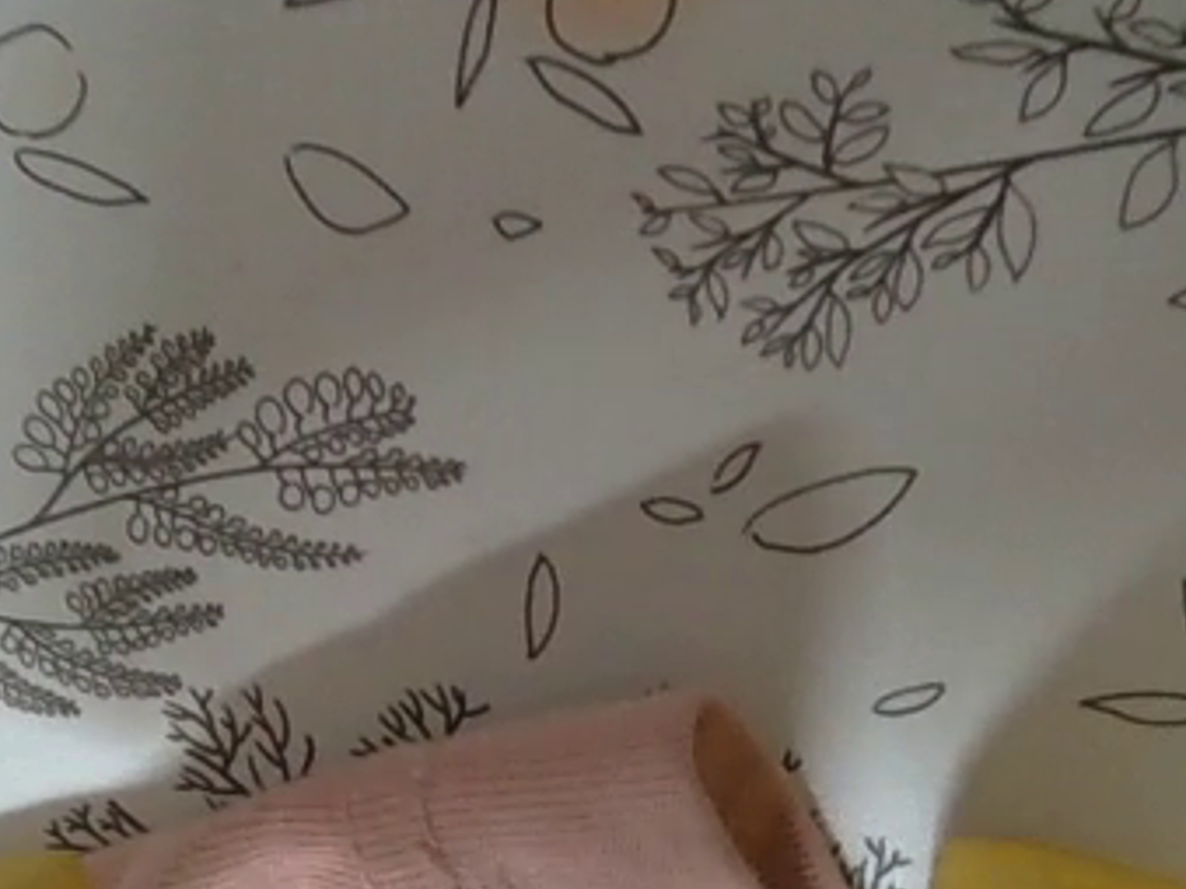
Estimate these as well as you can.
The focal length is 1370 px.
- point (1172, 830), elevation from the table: 0.0 centimeters
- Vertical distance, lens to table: 8.8 centimeters
